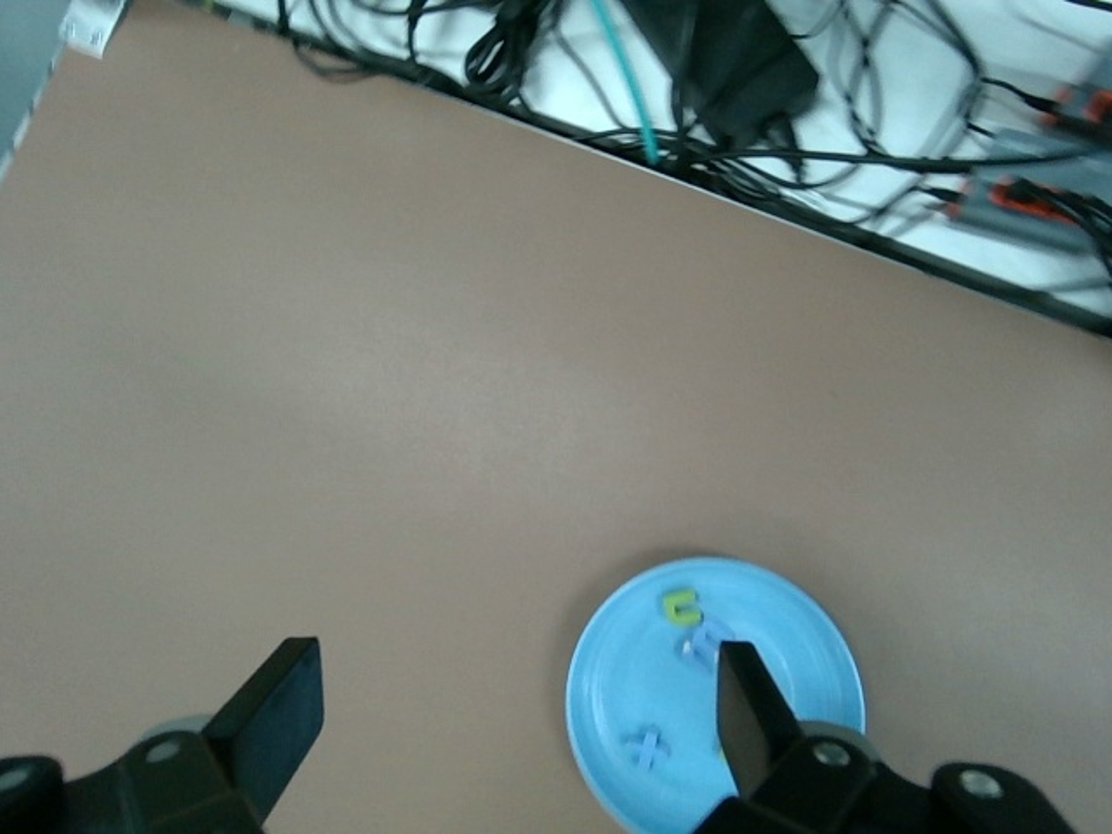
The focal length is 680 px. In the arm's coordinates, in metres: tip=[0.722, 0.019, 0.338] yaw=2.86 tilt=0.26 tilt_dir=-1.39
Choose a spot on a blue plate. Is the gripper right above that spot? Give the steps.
Blue plate: at (643, 681)
Where the gripper would land: (603, 571)
Gap right in the picture ≈ 0.027 m
Gap up in the picture ≈ -0.079 m
Picture right, in the arm's axes = (cos(yaw), sin(yaw)) = (cos(2.86), sin(2.86)) = (-0.961, 0.278)
Picture up, in the arm's axes = (-sin(yaw), cos(yaw)) = (-0.278, -0.961)
Move = gap right × picture right + gap up × picture up = 0.027 × (-0.961, 0.278) + (-0.079) × (-0.278, -0.961) = (-0.004, 0.083) m
Target = tip + move = (0.722, 0.019) + (-0.004, 0.083) = (0.718, 0.102) m
Distance to move = √((-0.004)² + 0.083²) = 0.083 m
Lined up (within 0.02 m)? 0.083 ≥ 0.02, so no
